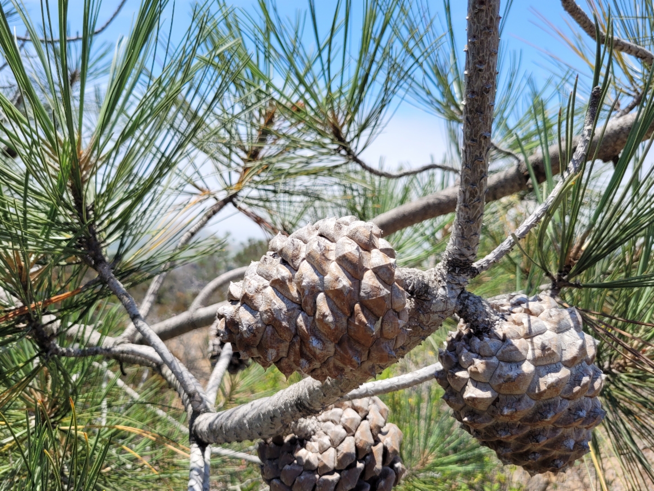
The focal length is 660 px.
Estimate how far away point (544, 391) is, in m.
0.468
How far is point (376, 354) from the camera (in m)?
0.413
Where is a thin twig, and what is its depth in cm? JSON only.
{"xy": [553, 193], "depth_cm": 47.1}
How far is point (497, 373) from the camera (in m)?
0.465
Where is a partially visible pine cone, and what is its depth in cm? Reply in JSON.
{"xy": [319, 302], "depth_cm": 40.5}
